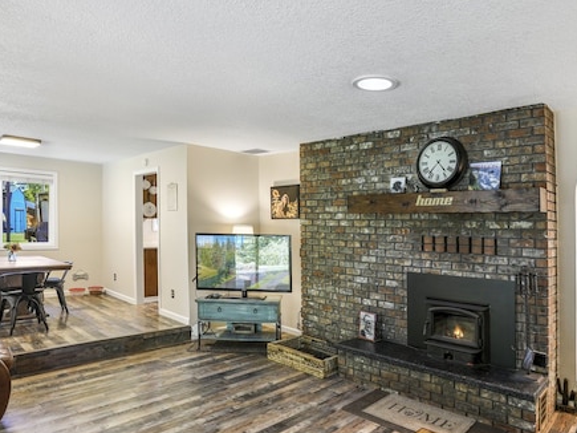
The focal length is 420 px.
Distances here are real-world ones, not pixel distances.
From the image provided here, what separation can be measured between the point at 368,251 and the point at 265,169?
222 centimetres

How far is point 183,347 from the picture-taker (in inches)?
198

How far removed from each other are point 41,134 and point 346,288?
3673 millimetres

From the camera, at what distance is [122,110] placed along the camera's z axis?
3.62m

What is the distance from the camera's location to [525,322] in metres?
3.05

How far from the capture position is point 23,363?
13.9 feet

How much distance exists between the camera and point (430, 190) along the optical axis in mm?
3481

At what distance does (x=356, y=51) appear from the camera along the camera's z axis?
85.2 inches

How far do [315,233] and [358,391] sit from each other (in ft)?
5.83

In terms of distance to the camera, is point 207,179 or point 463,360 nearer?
point 463,360

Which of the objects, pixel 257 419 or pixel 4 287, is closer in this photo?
pixel 257 419

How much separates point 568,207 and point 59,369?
16.1ft

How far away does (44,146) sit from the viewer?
18.5 feet

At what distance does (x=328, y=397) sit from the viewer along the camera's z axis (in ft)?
11.5

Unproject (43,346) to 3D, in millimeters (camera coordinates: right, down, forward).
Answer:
(-2450, 1309, 4477)

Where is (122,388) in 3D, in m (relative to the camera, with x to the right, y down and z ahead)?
(-1.45, 1.52, 3.85)

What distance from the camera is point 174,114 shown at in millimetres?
3689

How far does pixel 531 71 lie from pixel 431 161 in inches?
50.2

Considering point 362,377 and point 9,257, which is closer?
point 362,377

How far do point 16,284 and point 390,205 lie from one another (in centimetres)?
459

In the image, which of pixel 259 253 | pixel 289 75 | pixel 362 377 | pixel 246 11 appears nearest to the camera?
pixel 246 11

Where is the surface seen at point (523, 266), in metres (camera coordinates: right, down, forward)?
(1.84, 0.39, 3.07)

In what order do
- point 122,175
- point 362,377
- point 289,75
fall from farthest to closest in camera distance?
point 122,175
point 362,377
point 289,75
